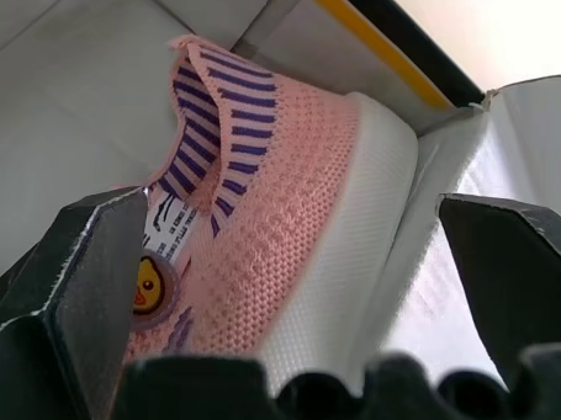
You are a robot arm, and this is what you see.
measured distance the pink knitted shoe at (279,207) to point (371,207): 0.025 m
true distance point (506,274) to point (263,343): 0.050 m
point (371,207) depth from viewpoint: 0.126 m
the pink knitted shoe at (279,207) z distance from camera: 0.119 m
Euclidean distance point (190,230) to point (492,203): 0.085 m
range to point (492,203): 0.087 m
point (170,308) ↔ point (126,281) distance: 0.052 m
